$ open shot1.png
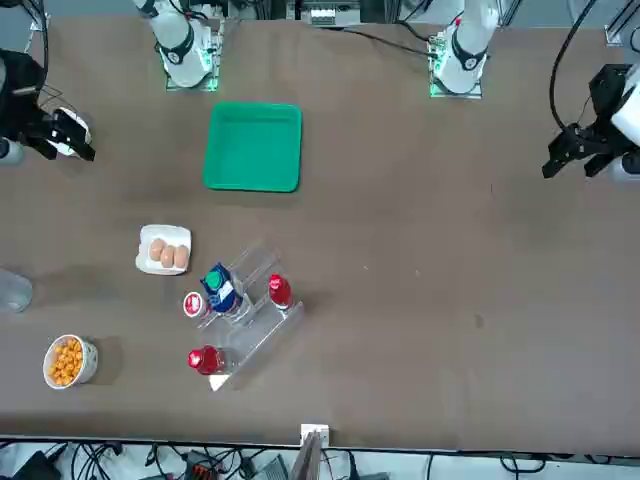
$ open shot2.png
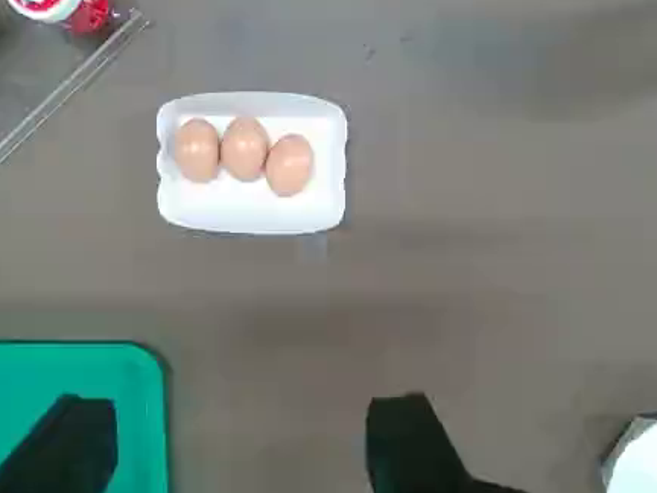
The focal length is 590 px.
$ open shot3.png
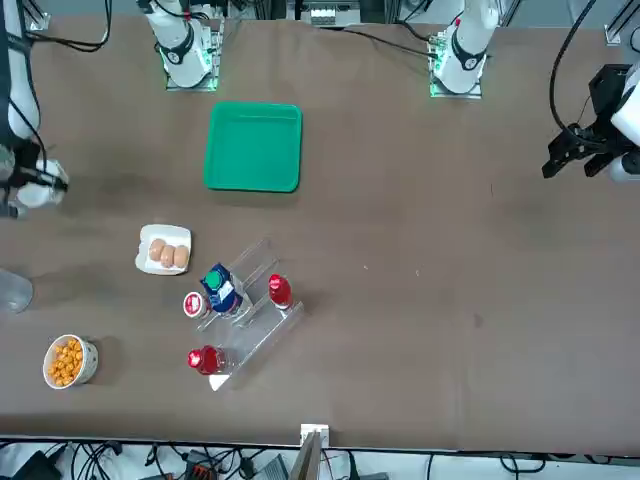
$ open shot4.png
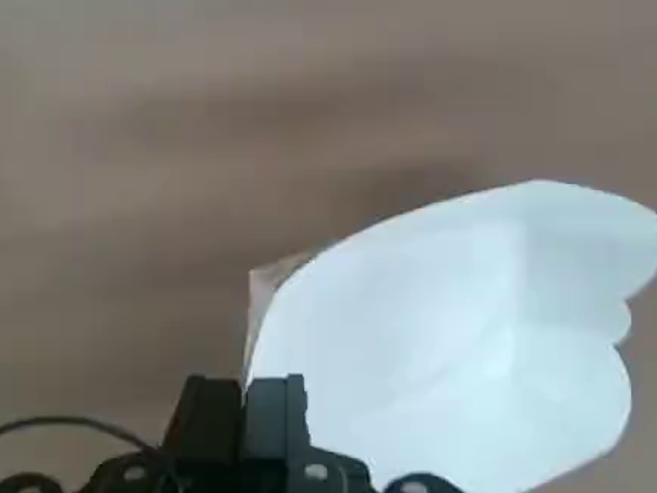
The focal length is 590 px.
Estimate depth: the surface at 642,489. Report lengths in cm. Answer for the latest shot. About 45 centimeters
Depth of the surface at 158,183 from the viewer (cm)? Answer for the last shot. About 31 centimeters
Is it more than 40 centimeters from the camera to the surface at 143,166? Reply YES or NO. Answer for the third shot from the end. YES
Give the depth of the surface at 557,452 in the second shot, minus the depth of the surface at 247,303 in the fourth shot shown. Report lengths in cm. 30 centimeters
